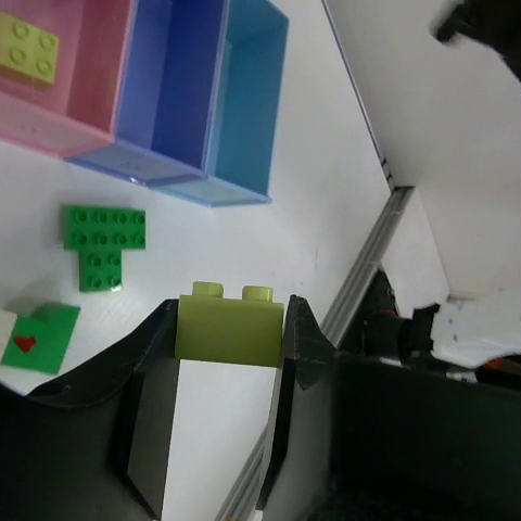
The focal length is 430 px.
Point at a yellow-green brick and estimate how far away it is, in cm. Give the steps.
Position in the image: (218, 330)
Endpoints: (226, 363), (232, 299)
Span in the image = √((232 − 226)² + (363 − 299)²) = 64 px
True span ≈ 1.9 cm
Depth = focal length × true span / span in the image = 430 × 1.9 / 64 = 12.8 cm
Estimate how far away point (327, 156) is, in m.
0.552
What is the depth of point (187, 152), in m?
0.323
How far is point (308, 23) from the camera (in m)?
0.515
